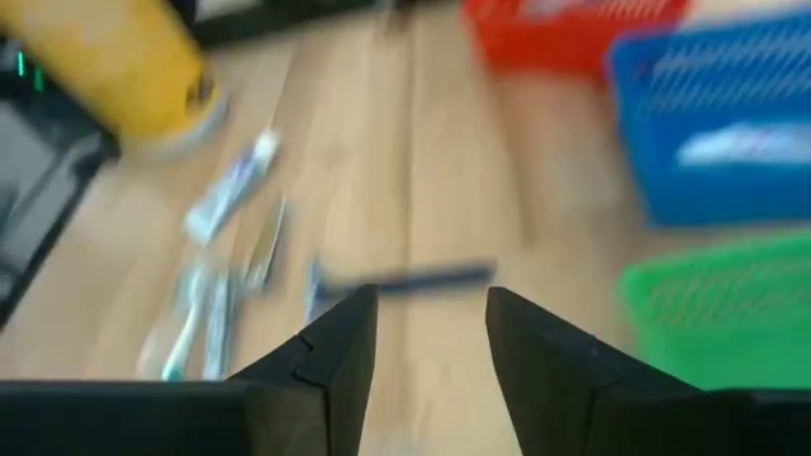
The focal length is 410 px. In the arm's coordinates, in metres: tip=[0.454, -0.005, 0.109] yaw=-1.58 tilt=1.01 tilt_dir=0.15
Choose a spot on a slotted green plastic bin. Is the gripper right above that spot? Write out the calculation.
Slotted green plastic bin: at (719, 299)
Where the gripper would land: (485, 405)
Error right in the image ~ 0.109 m
Error up in the image ~ 0.032 m
Image right, in the arm's axes = (cos(yaw), sin(yaw)) = (cos(-1.58), sin(-1.58)) = (-0.009, -1.000)
Image up, in the arm's axes = (-sin(yaw), cos(yaw)) = (1.000, -0.009)
Move = error right * image right + error up * image up = 0.109 * (-0.009, -1.000) + 0.032 * (1.000, -0.009) = (0.031, -0.109) m
Goal = tip + move = (0.454, -0.005) + (0.031, -0.109) = (0.485, -0.114) m
Length of the move = sqrt(0.031**2 + (-0.109)**2) = 0.113 m
Lined up (within 0.02 m)? 0.113 >= 0.02, so no
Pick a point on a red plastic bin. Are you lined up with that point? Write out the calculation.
Red plastic bin: at (559, 42)
Where the gripper would land: (485, 405)
Error right in the image ~ 0.085 m
Error up in the image ~ 0.235 m
Image right, in the arm's axes = (cos(yaw), sin(yaw)) = (cos(-1.58), sin(-1.58)) = (-0.009, -1.000)
Image up, in the arm's axes = (-sin(yaw), cos(yaw)) = (1.000, -0.009)
Move = error right * image right + error up * image up = 0.085 * (-0.009, -1.000) + 0.235 * (1.000, -0.009) = (0.234, -0.087) m
Goal = tip + move = (0.454, -0.005) + (0.234, -0.087) = (0.688, -0.092) m
Length of the move = sqrt(0.234**2 + (-0.087)**2) = 0.250 m
Lined up (within 0.02 m)? 0.250 >= 0.02, so no
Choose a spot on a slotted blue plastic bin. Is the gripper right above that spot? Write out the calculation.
Slotted blue plastic bin: at (705, 80)
Where the gripper would land: (485, 405)
Error right in the image ~ 0.159 m
Error up in the image ~ 0.175 m
Image right, in the arm's axes = (cos(yaw), sin(yaw)) = (cos(-1.58), sin(-1.58)) = (-0.009, -1.000)
Image up, in the arm's axes = (-sin(yaw), cos(yaw)) = (1.000, -0.009)
Move = error right * image right + error up * image up = 0.159 * (-0.009, -1.000) + 0.175 * (1.000, -0.009) = (0.174, -0.161) m
Goal = tip + move = (0.454, -0.005) + (0.174, -0.161) = (0.628, -0.166) m
Length of the move = sqrt(0.174**2 + (-0.161)**2) = 0.237 m
Lined up (within 0.02 m)? 0.237 >= 0.02, so no
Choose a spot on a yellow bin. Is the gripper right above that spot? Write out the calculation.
Yellow bin: at (110, 46)
Where the gripper would land: (485, 405)
Error right in the image ~ -0.247 m
Error up in the image ~ 0.255 m
Image right, in the arm's axes = (cos(yaw), sin(yaw)) = (cos(-1.58), sin(-1.58)) = (-0.009, -1.000)
Image up, in the arm's axes = (-sin(yaw), cos(yaw)) = (1.000, -0.009)
Move = error right * image right + error up * image up = -0.247 * (-0.009, -1.000) + 0.255 * (1.000, -0.009) = (0.257, 0.245) m
Goal = tip + move = (0.454, -0.005) + (0.257, 0.245) = (0.711, 0.240) m
Length of the move = sqrt(0.257**2 + 0.245**2) = 0.355 m
Lined up (within 0.02 m)? 0.355 >= 0.02, so no
